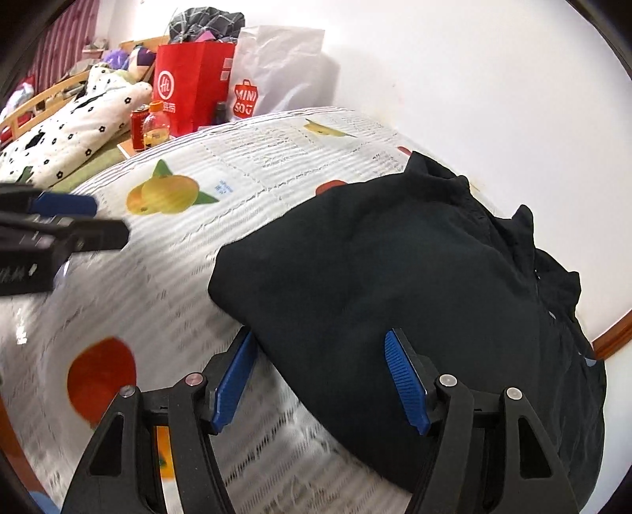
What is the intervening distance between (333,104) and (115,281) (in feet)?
1.838

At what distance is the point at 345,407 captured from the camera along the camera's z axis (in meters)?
0.100

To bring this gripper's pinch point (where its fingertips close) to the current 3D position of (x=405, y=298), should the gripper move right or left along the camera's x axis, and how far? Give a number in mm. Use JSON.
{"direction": "right", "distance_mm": 48}

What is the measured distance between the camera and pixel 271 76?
383mm

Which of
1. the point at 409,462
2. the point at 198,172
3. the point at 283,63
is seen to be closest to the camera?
the point at 409,462

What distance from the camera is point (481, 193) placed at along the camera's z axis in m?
0.395

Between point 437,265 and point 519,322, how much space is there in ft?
0.315

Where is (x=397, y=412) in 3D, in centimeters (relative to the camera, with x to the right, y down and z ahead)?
(3.7, 6.9, 9.9)

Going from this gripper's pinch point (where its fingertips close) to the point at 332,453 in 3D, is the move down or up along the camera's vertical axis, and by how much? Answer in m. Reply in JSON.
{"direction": "down", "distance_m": 0.051}

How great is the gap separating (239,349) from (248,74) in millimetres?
556

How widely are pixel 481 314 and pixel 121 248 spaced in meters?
0.245

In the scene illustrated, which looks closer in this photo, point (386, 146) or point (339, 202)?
point (339, 202)

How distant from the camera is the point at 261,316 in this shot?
11.4 centimetres

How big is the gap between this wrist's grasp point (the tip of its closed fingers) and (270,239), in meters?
0.061

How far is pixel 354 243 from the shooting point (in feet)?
0.498

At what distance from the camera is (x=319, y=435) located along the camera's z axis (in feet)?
0.313

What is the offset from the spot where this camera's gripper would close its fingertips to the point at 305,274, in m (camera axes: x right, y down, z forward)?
(-0.009, -0.034, 0.001)

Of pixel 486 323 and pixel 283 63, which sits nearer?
pixel 486 323

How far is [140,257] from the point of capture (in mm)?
120

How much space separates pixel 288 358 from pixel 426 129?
48.9 centimetres

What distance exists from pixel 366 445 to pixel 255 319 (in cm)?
8.3

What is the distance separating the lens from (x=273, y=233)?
13.6 centimetres

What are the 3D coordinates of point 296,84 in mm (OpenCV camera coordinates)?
(-53, -394, 412)

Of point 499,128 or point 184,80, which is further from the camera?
point 184,80

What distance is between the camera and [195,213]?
0.504 feet

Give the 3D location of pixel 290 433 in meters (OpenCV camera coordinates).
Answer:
(-0.014, 0.075, 0.093)

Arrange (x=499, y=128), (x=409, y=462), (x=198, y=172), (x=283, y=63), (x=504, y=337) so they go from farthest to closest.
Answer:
(x=283, y=63)
(x=499, y=128)
(x=198, y=172)
(x=504, y=337)
(x=409, y=462)
